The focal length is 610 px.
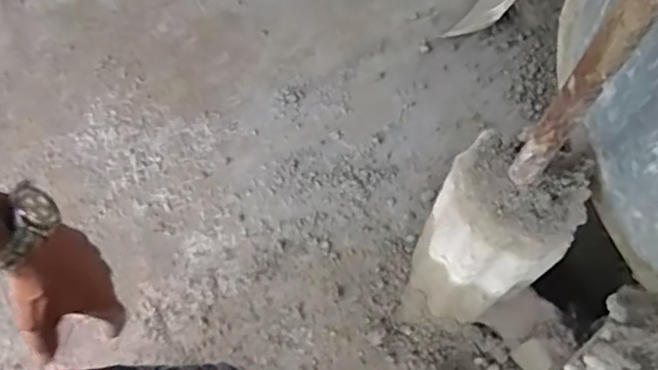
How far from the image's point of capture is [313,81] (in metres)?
1.681

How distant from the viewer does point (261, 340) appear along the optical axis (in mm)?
1399

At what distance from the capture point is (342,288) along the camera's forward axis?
1441 millimetres

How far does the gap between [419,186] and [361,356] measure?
452 millimetres

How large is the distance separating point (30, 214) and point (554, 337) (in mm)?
1027

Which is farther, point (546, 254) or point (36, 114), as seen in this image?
point (36, 114)

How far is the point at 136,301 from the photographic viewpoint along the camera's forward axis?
1.425 meters

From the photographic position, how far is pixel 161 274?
1458mm

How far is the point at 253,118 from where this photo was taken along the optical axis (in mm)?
1632

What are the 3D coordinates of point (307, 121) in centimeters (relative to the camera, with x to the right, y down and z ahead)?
(-5.8, -16.9, 162.7)

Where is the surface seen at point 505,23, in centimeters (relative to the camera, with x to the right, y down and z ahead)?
(51.9, -47.5, 179.8)

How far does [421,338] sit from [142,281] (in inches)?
26.06

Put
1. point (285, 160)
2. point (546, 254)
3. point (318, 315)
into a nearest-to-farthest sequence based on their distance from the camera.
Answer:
point (546, 254) → point (318, 315) → point (285, 160)

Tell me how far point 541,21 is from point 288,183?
88.8cm

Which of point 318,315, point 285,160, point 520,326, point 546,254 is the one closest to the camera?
point 546,254

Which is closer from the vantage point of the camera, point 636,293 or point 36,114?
point 636,293

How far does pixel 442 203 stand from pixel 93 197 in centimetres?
91.0

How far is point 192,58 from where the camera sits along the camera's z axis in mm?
1733

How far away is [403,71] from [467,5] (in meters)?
0.335

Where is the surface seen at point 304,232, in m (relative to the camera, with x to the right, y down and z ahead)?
(-0.059, 0.118, 1.505)

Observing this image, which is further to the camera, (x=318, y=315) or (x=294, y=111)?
(x=294, y=111)

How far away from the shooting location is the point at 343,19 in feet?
5.779

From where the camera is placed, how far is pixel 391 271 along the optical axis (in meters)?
1.453
